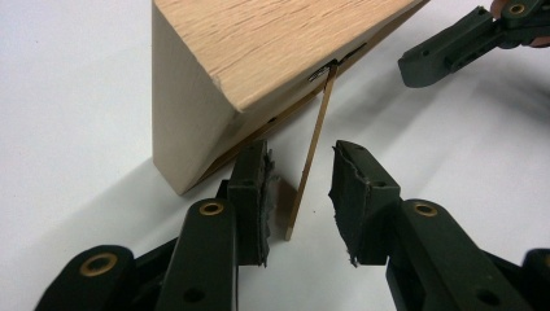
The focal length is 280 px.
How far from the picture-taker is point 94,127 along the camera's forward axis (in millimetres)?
172

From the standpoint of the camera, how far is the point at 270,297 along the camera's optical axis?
0.440 ft

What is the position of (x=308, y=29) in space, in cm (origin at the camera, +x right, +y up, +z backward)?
(0.7, 2.8, -6.1)

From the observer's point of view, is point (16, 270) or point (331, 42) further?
point (16, 270)

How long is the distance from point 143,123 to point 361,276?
156 mm

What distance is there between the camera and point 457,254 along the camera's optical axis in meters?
0.050

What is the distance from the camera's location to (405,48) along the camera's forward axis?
25.7cm

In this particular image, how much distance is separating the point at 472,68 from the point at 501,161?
0.103 m

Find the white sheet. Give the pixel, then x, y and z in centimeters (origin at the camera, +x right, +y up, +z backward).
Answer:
[64,97], at (-13.7, 3.8, -18.1)

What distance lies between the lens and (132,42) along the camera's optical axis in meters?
0.217

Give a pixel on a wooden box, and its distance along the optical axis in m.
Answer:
(260,58), 0.055 m

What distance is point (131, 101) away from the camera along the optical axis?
186 millimetres

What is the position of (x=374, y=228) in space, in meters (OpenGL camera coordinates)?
(0.024, -0.018, -0.068)

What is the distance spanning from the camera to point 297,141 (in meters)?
0.185

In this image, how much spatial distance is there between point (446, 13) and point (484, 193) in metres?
0.221

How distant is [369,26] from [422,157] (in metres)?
0.149

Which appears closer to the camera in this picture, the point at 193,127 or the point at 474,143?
the point at 193,127

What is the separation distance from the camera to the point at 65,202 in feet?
0.478

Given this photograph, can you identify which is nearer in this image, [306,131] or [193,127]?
[193,127]
